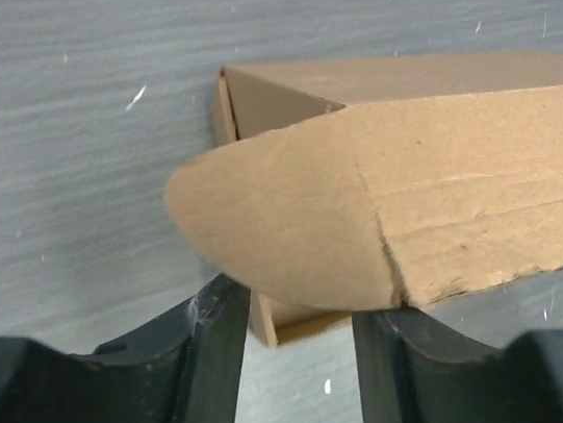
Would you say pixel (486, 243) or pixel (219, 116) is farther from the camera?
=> Depth comparison of pixel (486, 243) and pixel (219, 116): the farther is pixel (219, 116).
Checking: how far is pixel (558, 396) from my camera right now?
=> In this image, the depth of pixel (558, 396) is roughly 3.3 cm.
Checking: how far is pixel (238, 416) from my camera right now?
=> Pixel (238, 416) sits 30.1 cm from the camera.
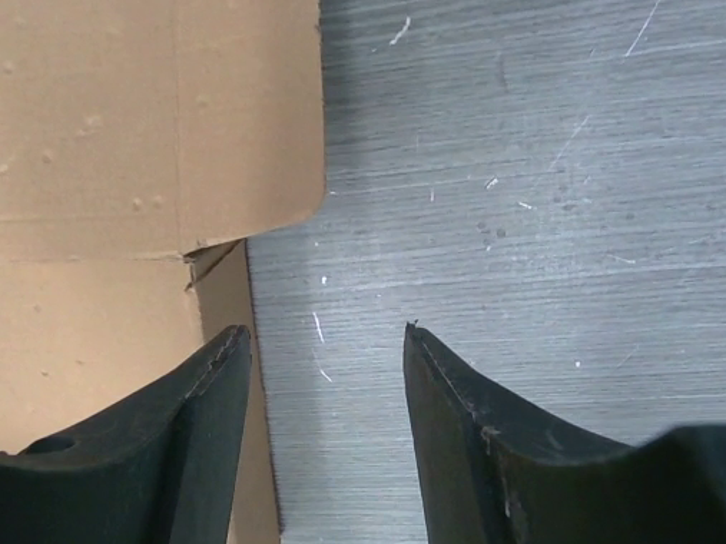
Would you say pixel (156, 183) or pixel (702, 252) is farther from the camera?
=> Depth comparison of pixel (156, 183) and pixel (702, 252): the farther is pixel (702, 252).
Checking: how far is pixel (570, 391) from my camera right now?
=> In this image, the depth of pixel (570, 391) is roughly 27.4 cm.
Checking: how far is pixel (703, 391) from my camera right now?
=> Pixel (703, 391) sits 26.9 cm from the camera.
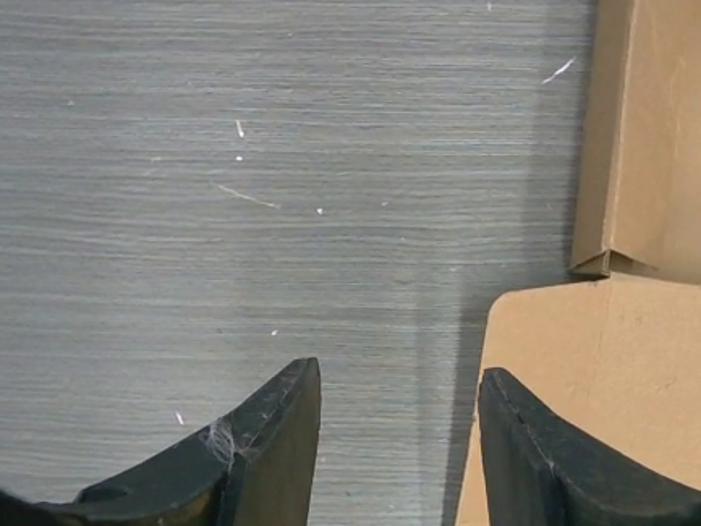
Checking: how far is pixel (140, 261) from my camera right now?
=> In this image, the depth of pixel (140, 261) is roughly 36.8 cm.
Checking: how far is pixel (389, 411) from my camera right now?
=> Pixel (389, 411) sits 34.3 cm from the camera.
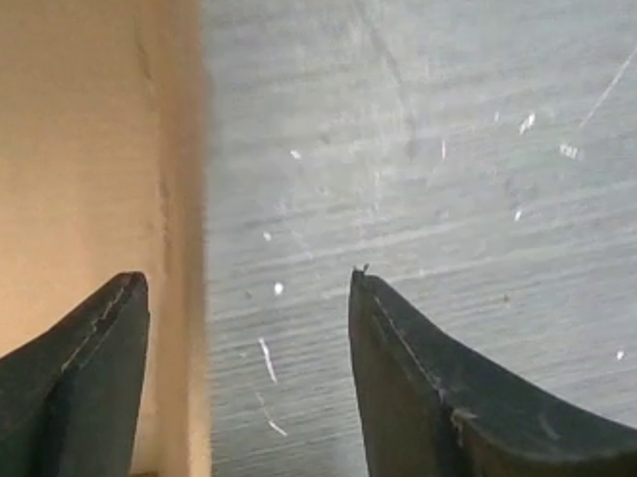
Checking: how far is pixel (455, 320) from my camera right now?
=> In this image, the depth of pixel (455, 320) is roughly 24.4 cm.
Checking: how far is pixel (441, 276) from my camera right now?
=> Pixel (441, 276) sits 23.6 cm from the camera.
